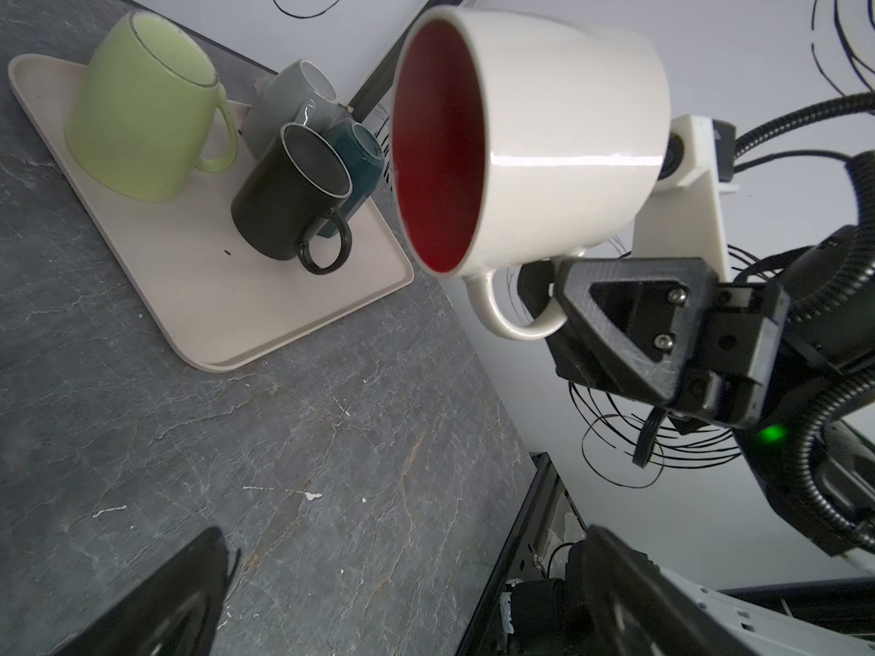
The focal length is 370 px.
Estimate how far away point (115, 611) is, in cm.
6.6
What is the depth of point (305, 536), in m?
0.285
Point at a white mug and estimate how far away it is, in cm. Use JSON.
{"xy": [533, 103], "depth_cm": 11.3}
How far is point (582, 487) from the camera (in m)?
0.652
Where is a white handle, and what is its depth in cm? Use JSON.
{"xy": [551, 320], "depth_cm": 16.1}
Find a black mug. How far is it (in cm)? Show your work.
Location: (296, 187)
Opposite edges: (271, 257), (338, 156)
Apparent size = √((338 - 271)² + (257 - 156)²) = 121 px
Actual size ≈ 11.7 cm
Depth = focal length × actual size / apparent size = 370 × 11.7 / 121 = 35.8 cm
